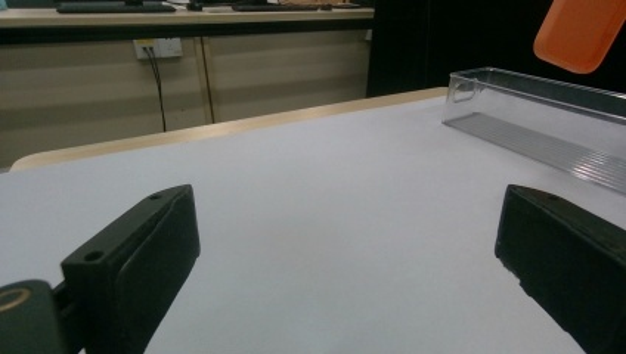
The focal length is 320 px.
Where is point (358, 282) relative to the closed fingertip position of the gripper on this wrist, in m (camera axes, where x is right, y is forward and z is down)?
(0.021, 0.107, 0.065)

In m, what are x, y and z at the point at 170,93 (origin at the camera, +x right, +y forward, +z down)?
(-0.625, 1.394, -0.366)

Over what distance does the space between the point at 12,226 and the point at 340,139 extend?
0.34 meters

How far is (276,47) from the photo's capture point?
1.57 metres

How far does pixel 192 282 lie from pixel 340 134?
0.924ft

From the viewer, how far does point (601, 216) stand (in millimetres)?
291

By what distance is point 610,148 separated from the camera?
33.1cm

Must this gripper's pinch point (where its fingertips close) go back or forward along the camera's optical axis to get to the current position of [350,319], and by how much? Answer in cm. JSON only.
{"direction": "forward", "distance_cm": 8.2}

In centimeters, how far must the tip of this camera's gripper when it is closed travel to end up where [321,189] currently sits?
20.8

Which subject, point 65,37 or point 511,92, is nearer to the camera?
point 511,92

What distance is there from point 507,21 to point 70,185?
133.9 cm

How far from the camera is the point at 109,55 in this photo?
1215 millimetres

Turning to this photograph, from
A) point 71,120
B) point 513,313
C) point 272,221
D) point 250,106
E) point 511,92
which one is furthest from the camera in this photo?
point 250,106

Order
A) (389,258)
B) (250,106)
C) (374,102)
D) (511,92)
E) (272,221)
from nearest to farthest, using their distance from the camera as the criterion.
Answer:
(389,258) → (272,221) → (511,92) → (374,102) → (250,106)

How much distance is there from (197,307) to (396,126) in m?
0.37

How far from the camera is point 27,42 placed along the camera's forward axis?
81.9 cm

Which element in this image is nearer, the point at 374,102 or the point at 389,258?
the point at 389,258

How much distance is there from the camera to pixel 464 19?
1.29 metres

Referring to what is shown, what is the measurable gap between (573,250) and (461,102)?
422 millimetres

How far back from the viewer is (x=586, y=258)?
2.61 inches

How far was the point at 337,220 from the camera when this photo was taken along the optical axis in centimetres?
27.9

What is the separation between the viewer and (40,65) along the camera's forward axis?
112.9 centimetres

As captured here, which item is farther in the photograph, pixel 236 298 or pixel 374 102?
pixel 374 102

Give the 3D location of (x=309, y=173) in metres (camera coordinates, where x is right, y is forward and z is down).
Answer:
(-0.005, 0.348, -0.004)

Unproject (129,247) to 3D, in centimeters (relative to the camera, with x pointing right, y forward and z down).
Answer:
(-3.7, 6.3, 1.4)

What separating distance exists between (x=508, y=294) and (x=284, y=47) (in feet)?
5.16

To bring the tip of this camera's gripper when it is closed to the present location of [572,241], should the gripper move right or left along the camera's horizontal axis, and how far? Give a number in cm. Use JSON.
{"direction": "right", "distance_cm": 4.7}
